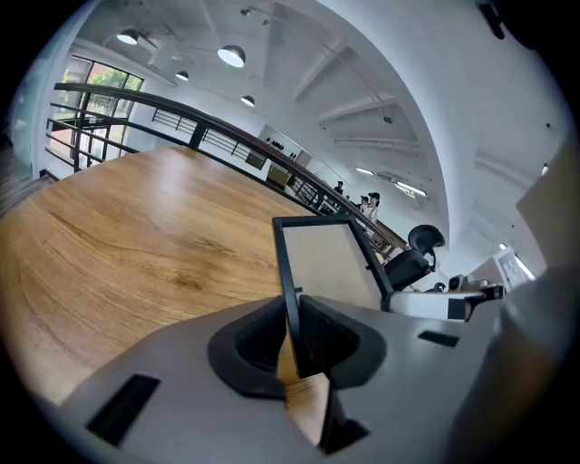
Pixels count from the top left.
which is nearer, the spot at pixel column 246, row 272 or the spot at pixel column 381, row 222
The spot at pixel column 246, row 272
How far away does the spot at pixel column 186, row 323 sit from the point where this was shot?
Around 5.5 centimetres
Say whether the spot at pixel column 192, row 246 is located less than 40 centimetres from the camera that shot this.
Yep
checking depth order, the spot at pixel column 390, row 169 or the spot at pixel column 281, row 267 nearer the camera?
The spot at pixel column 281, row 267
